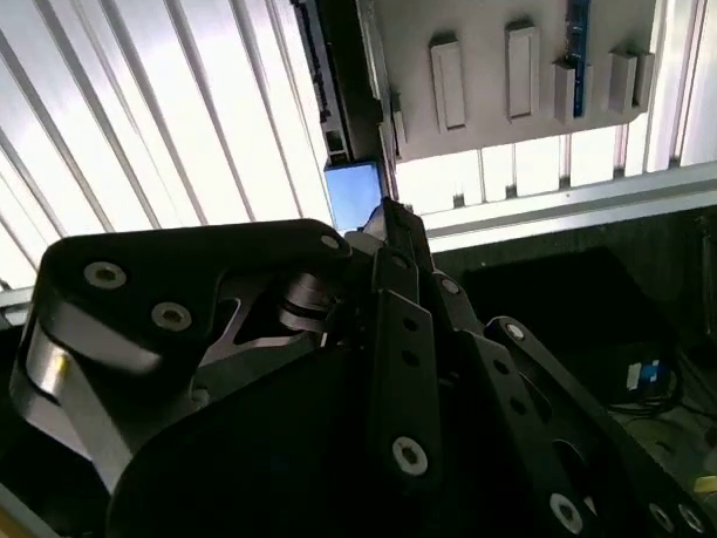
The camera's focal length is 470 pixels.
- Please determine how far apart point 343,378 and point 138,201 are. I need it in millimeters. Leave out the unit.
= 333
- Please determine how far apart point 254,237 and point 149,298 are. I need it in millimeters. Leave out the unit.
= 31
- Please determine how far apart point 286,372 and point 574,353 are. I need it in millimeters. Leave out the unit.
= 1048
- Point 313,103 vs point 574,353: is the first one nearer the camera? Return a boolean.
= true
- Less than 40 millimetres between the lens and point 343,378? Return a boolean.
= false
